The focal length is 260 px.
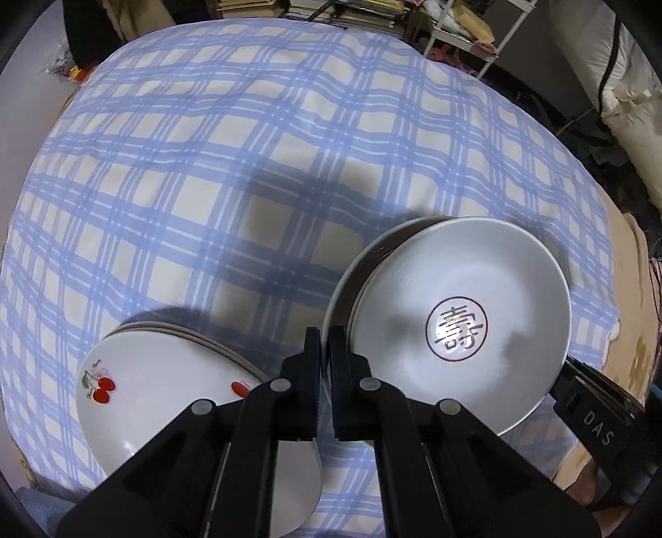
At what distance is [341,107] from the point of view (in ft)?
0.587

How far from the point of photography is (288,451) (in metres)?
0.127

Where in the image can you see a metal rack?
(467, 37)

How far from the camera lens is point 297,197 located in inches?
6.35

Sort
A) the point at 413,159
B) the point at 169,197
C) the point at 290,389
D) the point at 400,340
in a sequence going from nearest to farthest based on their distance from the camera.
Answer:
the point at 290,389 → the point at 400,340 → the point at 169,197 → the point at 413,159

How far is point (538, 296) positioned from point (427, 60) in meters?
0.266

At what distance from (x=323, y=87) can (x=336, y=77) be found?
20mm

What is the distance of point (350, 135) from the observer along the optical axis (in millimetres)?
175

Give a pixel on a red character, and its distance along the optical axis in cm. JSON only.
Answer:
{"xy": [457, 326], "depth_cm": 13.1}

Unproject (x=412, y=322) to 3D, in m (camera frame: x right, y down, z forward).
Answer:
(0.045, 0.028, 0.129)

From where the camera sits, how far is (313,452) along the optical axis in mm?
120

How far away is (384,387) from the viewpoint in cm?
7.5

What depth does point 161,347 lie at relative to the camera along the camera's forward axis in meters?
0.116

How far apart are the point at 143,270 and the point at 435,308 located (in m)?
0.189

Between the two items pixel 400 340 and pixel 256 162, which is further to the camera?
pixel 256 162

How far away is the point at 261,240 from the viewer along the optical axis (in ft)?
0.509

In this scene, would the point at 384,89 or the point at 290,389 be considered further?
the point at 384,89

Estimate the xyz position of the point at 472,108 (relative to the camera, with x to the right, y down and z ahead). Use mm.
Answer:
(144, -160, 186)

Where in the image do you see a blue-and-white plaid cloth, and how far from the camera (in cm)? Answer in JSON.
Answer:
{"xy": [248, 165], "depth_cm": 15.8}

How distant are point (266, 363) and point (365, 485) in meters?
0.130
